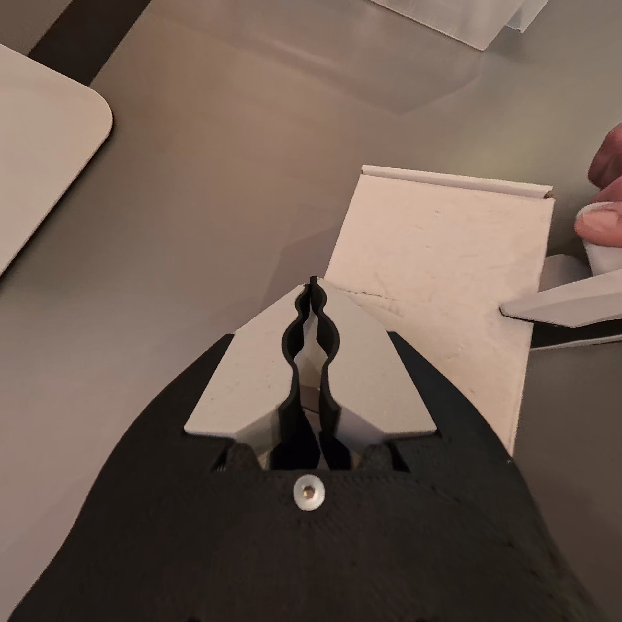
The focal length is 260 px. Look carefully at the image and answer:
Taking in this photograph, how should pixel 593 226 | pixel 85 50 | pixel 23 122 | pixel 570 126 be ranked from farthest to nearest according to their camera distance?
pixel 570 126, pixel 85 50, pixel 23 122, pixel 593 226

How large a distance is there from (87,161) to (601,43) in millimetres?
546

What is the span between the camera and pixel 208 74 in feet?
0.712

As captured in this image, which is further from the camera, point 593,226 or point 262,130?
point 262,130

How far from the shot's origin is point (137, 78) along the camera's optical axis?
0.677 ft

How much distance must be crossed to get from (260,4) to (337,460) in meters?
0.390

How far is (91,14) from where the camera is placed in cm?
21.0

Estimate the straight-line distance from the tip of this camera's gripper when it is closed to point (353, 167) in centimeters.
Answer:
13.4

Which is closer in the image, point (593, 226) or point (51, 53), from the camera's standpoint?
point (593, 226)

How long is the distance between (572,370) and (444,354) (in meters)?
0.184

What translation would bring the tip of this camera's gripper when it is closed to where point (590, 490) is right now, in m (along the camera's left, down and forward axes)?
(-0.217, 0.155, 0.051)

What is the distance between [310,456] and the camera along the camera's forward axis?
175mm

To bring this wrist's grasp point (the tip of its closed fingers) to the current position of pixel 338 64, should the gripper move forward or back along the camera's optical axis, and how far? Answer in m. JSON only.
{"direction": "forward", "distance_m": 0.088}

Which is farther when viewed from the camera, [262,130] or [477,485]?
[262,130]

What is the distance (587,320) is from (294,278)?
0.160 metres

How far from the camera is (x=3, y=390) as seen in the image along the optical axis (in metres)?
0.158

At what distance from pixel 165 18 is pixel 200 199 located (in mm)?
168

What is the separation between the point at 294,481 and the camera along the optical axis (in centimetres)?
5.1

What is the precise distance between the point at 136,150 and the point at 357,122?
7.17 inches

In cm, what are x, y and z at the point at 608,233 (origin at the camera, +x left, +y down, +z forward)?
(-13.0, -3.4, 11.4)

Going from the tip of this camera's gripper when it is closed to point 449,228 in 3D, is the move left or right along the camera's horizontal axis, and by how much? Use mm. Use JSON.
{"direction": "right", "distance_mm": 74}

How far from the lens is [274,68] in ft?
0.748

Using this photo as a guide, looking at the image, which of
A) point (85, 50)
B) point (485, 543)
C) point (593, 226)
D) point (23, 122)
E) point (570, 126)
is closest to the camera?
point (485, 543)

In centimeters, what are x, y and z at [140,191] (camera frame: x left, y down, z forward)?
(12.6, -8.8, 19.2)

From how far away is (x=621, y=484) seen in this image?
208 millimetres

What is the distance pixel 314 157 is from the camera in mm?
219

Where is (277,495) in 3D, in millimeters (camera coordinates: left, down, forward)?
(6, 34, 49)
